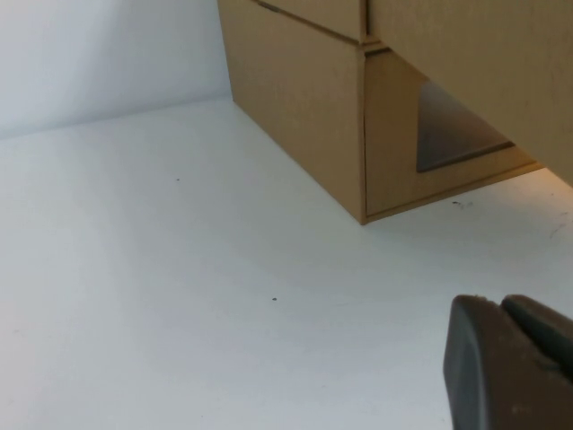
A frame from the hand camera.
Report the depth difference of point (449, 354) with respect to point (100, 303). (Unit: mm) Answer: Roughly -265 mm.
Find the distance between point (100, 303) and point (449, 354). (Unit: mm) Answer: ~314 mm
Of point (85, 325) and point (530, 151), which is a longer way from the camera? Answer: Point (85, 325), by depth.
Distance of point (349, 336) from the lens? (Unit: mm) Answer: 338 mm or so.
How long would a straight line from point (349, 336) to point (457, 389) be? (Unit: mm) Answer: About 234 mm apart.
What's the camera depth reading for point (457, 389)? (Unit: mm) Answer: Roughly 108 mm.
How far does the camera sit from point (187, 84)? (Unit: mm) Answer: The depth is 708 mm.
